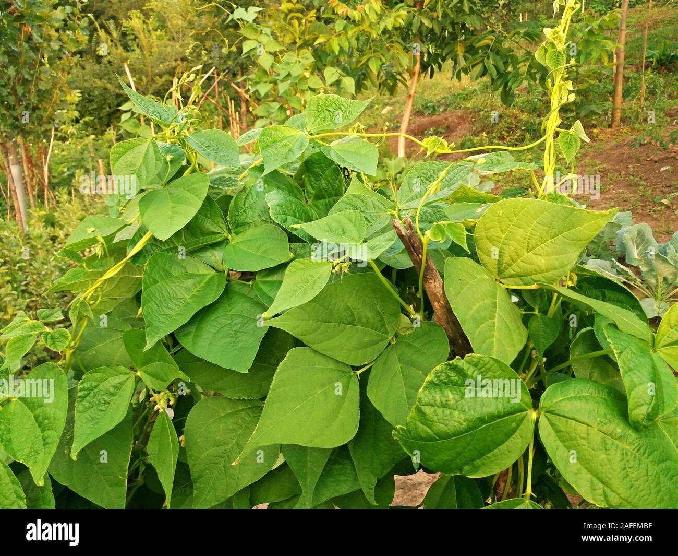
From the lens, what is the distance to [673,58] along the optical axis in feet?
18.7

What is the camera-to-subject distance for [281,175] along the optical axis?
58cm

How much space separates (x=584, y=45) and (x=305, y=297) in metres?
3.27

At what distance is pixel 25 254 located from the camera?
226 centimetres

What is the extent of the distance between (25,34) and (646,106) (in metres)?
4.97

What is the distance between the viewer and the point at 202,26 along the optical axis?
571 centimetres

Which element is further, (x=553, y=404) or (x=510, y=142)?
(x=510, y=142)

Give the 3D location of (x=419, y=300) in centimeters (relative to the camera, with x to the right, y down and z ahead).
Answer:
(8, 2, 58)

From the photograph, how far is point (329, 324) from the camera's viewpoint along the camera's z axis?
49 centimetres

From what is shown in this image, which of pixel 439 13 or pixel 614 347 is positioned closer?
pixel 614 347

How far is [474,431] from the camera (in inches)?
16.8

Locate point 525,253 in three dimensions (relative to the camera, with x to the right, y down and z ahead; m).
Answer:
(0.16, -0.02, 0.47)

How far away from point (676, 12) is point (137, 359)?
27.0 feet

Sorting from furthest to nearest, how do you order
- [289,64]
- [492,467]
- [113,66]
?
[113,66], [289,64], [492,467]

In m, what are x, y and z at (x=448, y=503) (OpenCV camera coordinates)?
(0.11, 0.22, 0.54)

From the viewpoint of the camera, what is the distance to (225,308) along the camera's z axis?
0.53m

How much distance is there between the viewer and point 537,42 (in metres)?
3.82

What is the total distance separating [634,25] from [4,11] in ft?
23.0

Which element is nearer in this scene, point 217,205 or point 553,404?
point 553,404

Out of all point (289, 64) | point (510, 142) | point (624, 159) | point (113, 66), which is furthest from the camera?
point (113, 66)

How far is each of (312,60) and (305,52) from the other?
2.1 inches

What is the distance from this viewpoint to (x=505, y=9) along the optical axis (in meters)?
6.16

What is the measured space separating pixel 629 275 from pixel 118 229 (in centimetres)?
72
